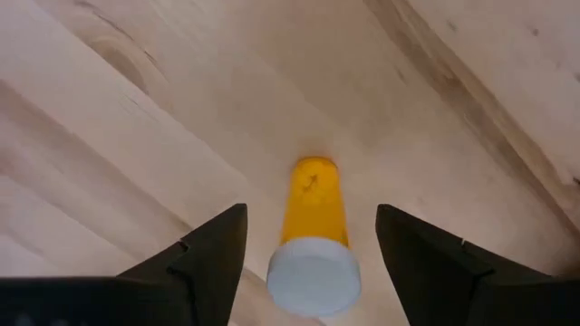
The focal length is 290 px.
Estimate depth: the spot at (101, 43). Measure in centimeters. 11.7cm.
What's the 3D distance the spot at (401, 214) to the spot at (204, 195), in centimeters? 9.2cm.
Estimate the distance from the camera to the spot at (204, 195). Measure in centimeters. 14.4cm.
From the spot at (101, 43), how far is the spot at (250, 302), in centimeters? 15.3cm.
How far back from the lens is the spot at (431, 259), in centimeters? 7.3cm.
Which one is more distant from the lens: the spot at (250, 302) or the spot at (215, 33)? The spot at (250, 302).
